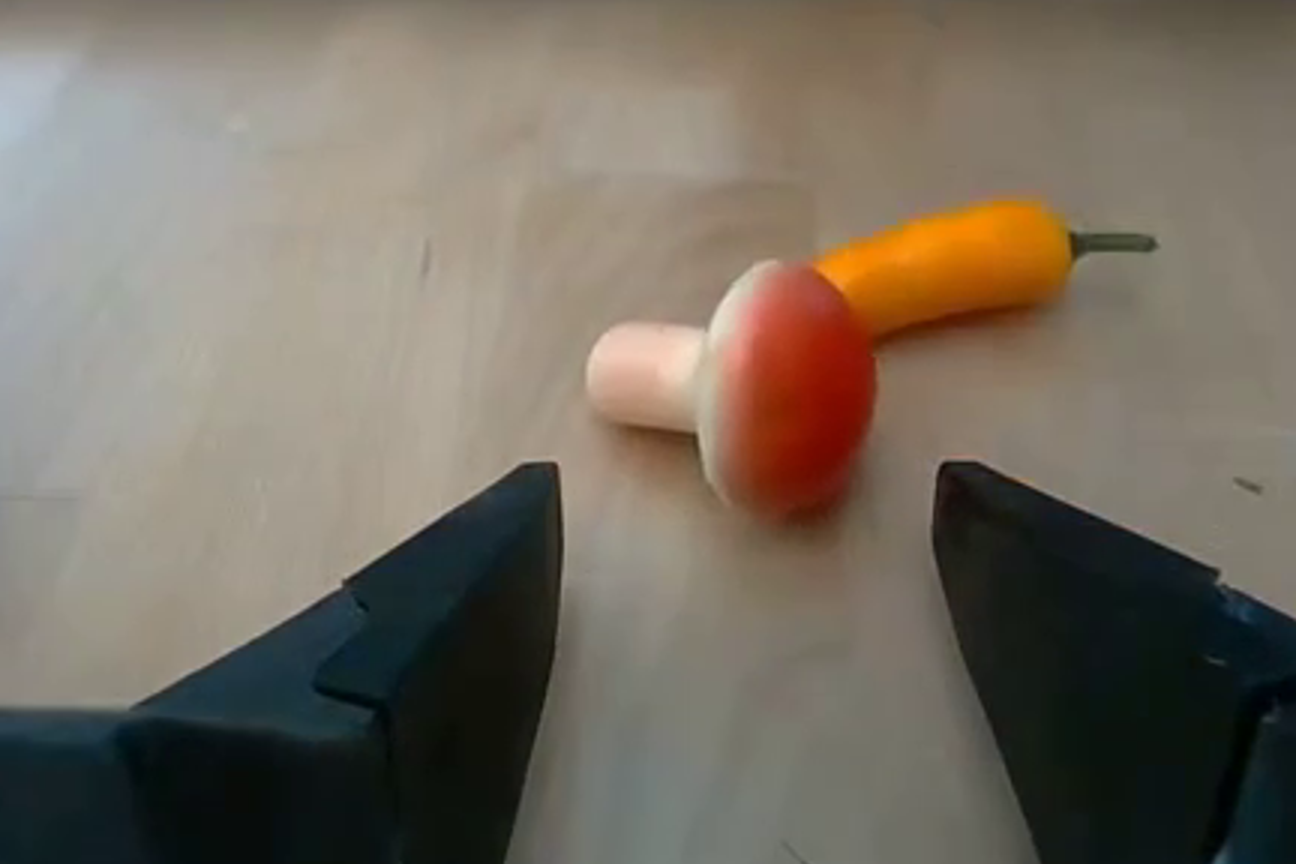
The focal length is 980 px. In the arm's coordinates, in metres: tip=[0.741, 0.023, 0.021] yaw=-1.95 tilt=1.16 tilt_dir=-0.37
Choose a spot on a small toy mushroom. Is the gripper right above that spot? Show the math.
Small toy mushroom: pixel (760, 379)
Spot straight below the gripper: (754, 523)
Gap right in the picture ≈ 0.000 m
Gap up in the picture ≈ 0.010 m
Picture right, in the arm's axes = (cos(yaw), sin(yaw)) = (cos(-1.95), sin(-1.95)) = (-0.370, -0.929)
Picture up, in the arm's axes = (-sin(yaw), cos(yaw)) = (0.929, -0.370)
Move = gap right · picture right + gap up · picture up = 0.000 · (-0.370, -0.929) + 0.010 · (0.929, -0.370) = (0.009, -0.004) m
Goal = tip + move = (0.741, 0.023) + (0.009, -0.004) = (0.750, 0.019) m
Length of the move = √(0.009² + (-0.004)²) = 0.010 m
Lined up (within 0.02 m)? 0.010 < 0.02, so yes
